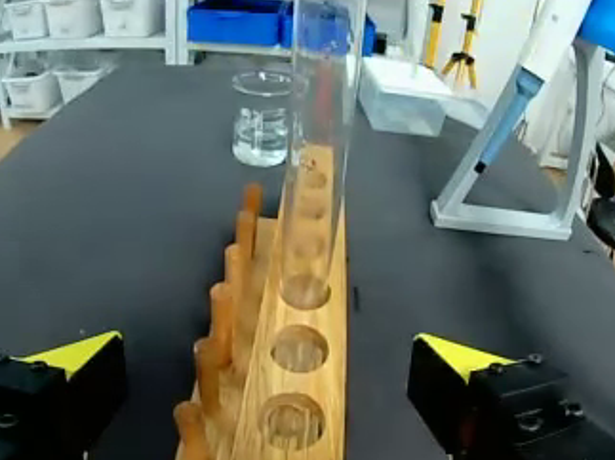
1. Compared with the spot at (178,215), is the spot at (318,417) farther from the camera? (Y/N)
N
2. how far the spot at (44,303) from the spot at (562,82)
Give it in centimeters. Leave out the unit.
294.7
3. Measured from the camera, is the spot at (44,303) farther than the spot at (452,213)? (Y/N)
N
4. Is the spot at (562,82) more than 300 cm from where the picture was taken? (Y/N)
N
5. How far away does the spot at (417,151) sit from the point where this was shot? Give it in centimeters. Leave out the unit.
48.0
